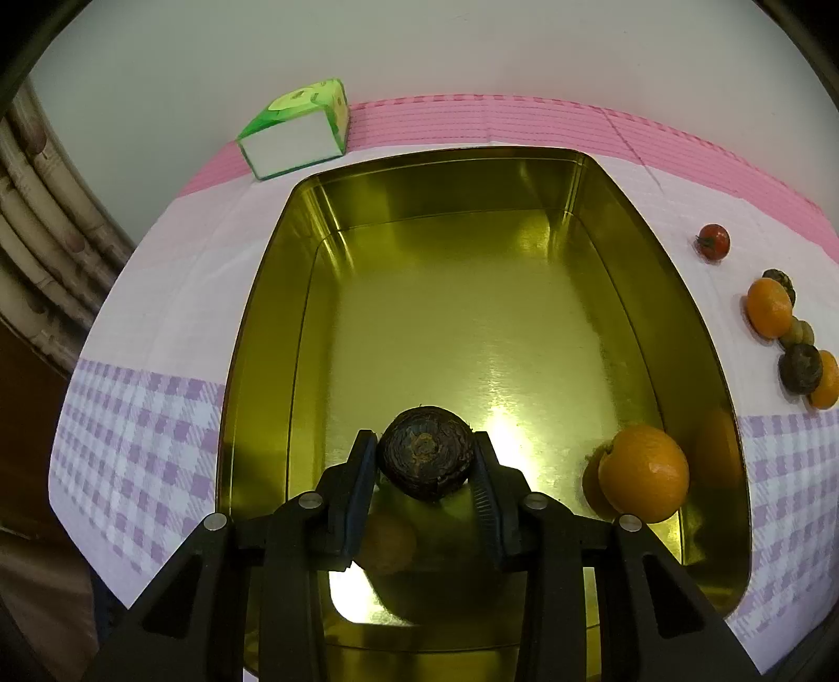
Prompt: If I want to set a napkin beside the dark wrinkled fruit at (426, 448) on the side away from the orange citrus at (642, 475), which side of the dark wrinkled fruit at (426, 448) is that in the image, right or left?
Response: left

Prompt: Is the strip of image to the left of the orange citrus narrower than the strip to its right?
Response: no

